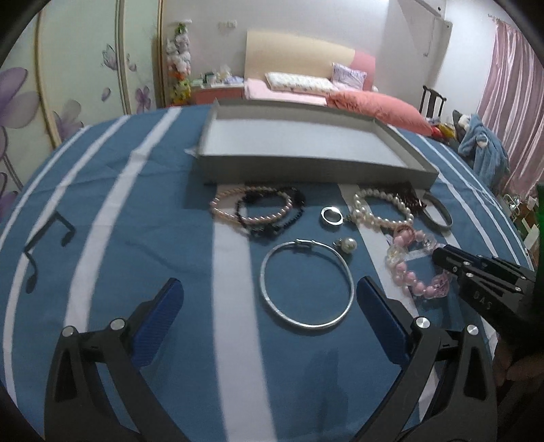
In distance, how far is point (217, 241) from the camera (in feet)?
0.517

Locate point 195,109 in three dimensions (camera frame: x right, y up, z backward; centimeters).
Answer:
(-15.2, 22.5, -35.5)

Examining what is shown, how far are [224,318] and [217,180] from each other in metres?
0.130

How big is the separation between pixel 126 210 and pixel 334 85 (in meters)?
2.152

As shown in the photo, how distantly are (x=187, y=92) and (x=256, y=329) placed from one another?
210.9 centimetres

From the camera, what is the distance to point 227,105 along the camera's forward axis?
1.024ft

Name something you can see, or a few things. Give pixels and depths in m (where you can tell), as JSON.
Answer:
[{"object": "thin silver bangle", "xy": [308, 324]}, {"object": "pink bracelet", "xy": [408, 276]}, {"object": "grey tray", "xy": [306, 169], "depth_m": 0.200}]

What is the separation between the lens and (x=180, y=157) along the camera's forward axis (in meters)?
0.231

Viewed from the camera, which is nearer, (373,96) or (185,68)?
(373,96)

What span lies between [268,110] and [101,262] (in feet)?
1.085

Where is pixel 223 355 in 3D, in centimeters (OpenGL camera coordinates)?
(-2.9, -7.9, -10.3)

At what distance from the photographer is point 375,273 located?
0.497 ft

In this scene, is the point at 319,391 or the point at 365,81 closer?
the point at 319,391

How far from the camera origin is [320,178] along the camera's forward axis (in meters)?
0.212

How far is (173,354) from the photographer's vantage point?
0.098 m

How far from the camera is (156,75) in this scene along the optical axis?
142.7 cm

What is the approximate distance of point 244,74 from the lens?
1.707m

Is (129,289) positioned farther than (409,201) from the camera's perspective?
No
